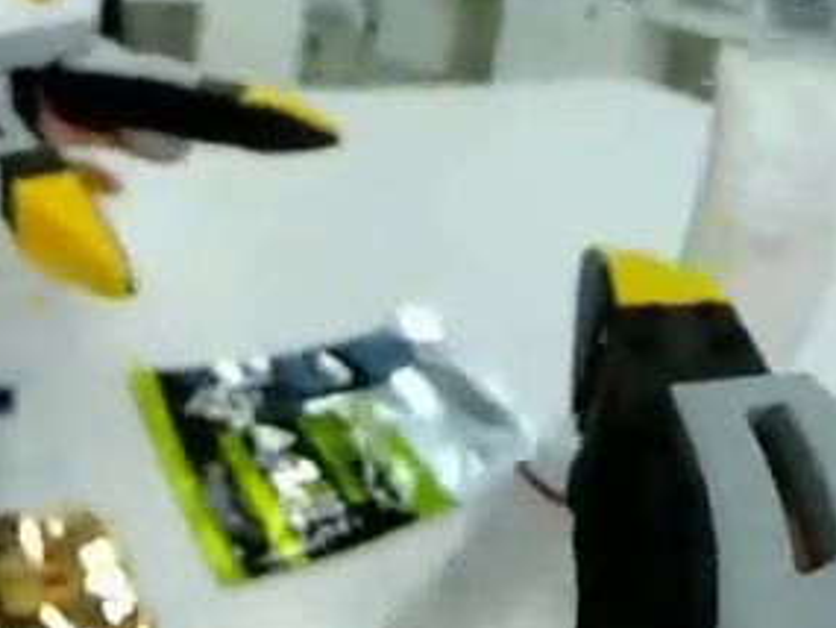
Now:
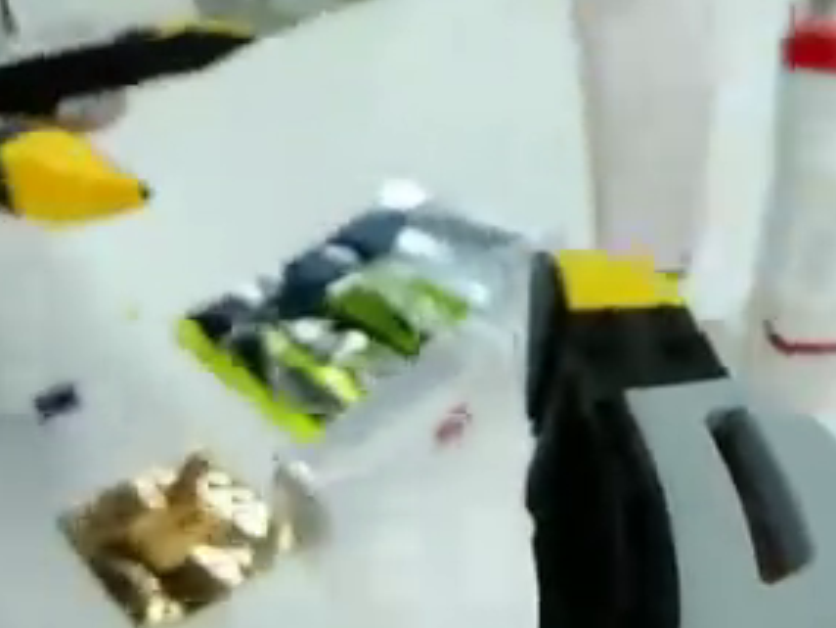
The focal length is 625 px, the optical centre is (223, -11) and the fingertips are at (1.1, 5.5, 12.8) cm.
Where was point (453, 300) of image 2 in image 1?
[420, 471]
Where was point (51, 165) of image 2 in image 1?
[58, 217]
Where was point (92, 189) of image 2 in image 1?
[86, 259]
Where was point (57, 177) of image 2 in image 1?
[59, 231]
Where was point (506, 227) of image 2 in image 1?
[508, 405]
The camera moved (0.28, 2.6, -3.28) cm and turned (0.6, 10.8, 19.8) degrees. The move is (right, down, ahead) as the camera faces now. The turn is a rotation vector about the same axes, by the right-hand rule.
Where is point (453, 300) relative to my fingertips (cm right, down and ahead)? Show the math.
In image 1: (420, 471)
Lens distortion: too large to triangulate
Estimated depth: about 23.9 cm
Right of the camera: about 10.2 cm
Down from the camera: about 13.8 cm
Offset = (right, down, depth) - fingertips = (10.2, 13.8, 23.9) - (1.1, 5.5, 12.8) = (9.1, 8.3, 11.1) cm
Would closing now pinch that exact spot? no
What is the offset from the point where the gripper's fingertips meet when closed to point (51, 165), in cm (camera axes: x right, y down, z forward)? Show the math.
In image 1: (58, 217)
Lens distortion: significant, but it mostly cancels in the depth
Corrected for the turn = (58, 217) rotated by (-0.6, -10.8, -19.8) degrees = (22, 304)
Parallax in y = 304 - 165 = 139 px
Pixels from centre = 304 - (-11) = 315 px
Depth = (focal length * move down - pixels from centre * move ahead) / parallax = (625 * 2.6 - 315 * (-3.28)) / 139 = (1625 - (-1033.2)) / 139 = 2658.2 / 139 = 19.1 cm
Right of the camera: about -5.6 cm
Down from the camera: about 5.7 cm
Offset = (right, down, depth) - fingertips = (-5.6, 5.7, 19.1) - (1.1, 5.5, 12.8) = (-6.7, 0.2, 6.3) cm
Would closing now pinch that exact spot? no
